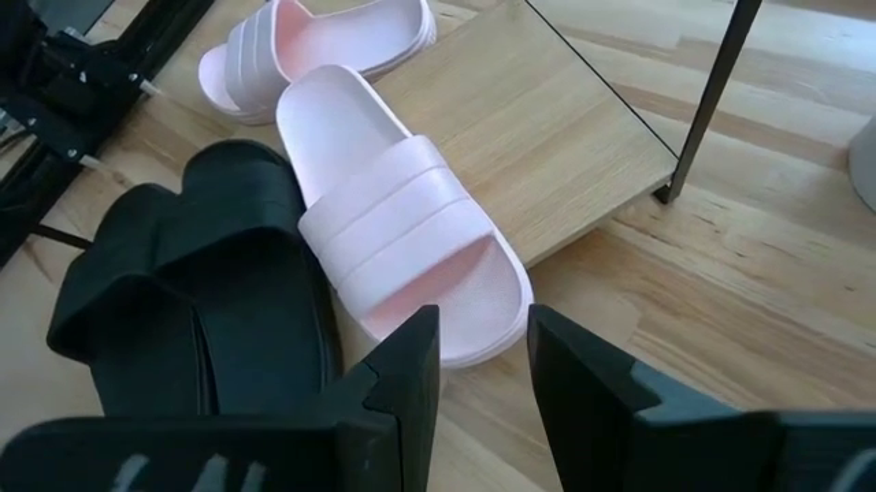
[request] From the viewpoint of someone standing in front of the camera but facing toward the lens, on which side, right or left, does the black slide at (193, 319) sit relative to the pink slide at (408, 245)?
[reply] Right.
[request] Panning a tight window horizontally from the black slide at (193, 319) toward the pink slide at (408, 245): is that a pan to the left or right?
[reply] Right.
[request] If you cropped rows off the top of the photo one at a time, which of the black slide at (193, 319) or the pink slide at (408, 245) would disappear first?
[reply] The pink slide.
